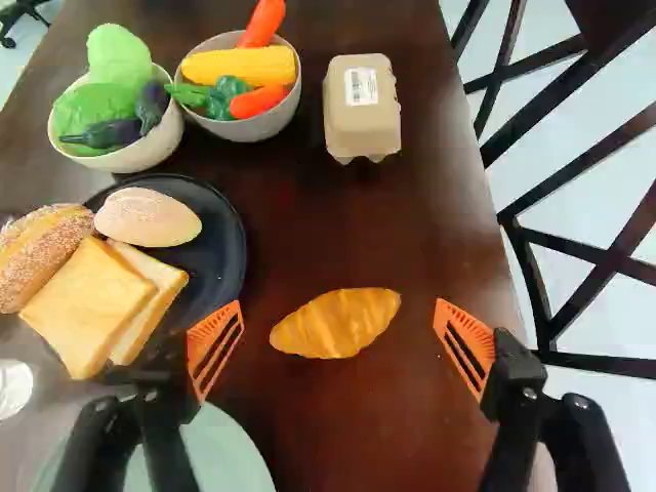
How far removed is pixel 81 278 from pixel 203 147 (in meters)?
0.218

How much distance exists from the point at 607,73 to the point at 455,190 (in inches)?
79.55

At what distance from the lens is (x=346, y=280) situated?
28.9 cm

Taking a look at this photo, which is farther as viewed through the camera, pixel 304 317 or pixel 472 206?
pixel 472 206

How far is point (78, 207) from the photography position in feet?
0.896

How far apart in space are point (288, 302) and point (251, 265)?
65 mm

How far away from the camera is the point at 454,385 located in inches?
9.96

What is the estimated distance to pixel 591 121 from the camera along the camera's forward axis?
122.4 centimetres

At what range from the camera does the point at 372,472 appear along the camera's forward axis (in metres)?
0.232

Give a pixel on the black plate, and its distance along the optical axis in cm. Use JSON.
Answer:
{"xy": [227, 241], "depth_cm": 29.6}

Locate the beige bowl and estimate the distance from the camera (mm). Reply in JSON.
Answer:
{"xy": [268, 124], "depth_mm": 304}

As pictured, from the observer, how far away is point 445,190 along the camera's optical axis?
324 millimetres

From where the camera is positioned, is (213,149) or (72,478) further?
(213,149)

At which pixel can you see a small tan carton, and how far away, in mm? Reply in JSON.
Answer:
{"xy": [363, 108], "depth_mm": 283}

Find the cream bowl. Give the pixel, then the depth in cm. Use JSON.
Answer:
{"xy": [155, 149], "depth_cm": 29.9}

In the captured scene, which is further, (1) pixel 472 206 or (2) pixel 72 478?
(1) pixel 472 206

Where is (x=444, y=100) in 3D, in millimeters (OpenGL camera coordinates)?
(163, 238, -373)

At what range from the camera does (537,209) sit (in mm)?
1069

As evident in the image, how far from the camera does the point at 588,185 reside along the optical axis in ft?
3.609

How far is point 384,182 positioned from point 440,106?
16.5cm

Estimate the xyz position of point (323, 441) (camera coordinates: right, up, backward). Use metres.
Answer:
(-0.014, -0.183, -0.240)
